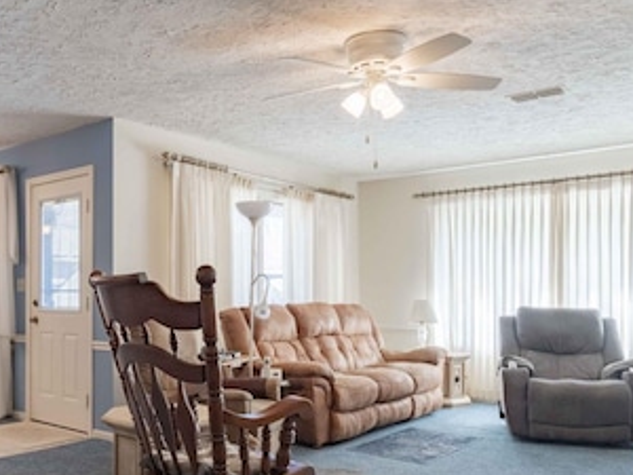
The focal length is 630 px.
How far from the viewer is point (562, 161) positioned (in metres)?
6.56

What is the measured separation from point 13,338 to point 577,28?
15.6ft

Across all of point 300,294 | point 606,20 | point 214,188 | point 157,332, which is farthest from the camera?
point 300,294

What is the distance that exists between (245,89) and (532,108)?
2.12 m

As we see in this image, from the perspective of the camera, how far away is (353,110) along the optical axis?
11.6ft

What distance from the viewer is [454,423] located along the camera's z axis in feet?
17.8

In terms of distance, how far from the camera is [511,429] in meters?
4.97

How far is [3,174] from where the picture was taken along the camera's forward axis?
5.35 meters

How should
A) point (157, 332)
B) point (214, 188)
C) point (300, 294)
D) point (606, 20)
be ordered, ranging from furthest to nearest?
point (300, 294) > point (214, 188) > point (157, 332) > point (606, 20)

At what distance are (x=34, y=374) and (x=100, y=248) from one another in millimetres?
1363

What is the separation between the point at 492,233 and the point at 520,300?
0.73 m

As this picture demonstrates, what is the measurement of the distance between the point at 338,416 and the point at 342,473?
79cm

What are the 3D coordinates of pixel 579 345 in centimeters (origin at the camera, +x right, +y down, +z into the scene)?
(211, 91, 555)

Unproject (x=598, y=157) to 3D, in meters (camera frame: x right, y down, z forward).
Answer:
(2.53, -0.70, 6.41)

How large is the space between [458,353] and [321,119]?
9.37 feet

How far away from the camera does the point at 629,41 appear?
375 cm

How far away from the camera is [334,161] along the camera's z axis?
6.68 m

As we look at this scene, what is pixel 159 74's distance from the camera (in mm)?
3879

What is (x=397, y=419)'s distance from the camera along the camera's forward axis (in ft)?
17.2

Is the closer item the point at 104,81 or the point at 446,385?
the point at 104,81

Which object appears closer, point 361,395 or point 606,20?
point 606,20

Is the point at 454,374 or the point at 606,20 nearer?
the point at 606,20

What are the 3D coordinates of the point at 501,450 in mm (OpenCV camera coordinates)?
(1255, 1497, 4532)
